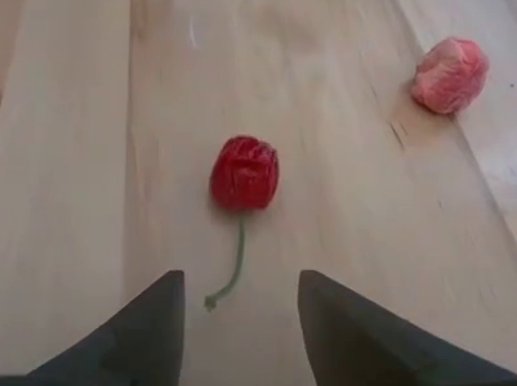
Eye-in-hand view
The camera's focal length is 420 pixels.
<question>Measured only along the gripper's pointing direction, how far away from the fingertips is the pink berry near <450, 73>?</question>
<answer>The pink berry near <450, 73>: 7.9 cm.</answer>
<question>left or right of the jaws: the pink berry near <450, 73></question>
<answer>Right.</answer>
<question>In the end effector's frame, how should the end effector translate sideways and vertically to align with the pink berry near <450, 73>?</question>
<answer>Move 8.6 cm to the right and 4.9 cm up.</answer>
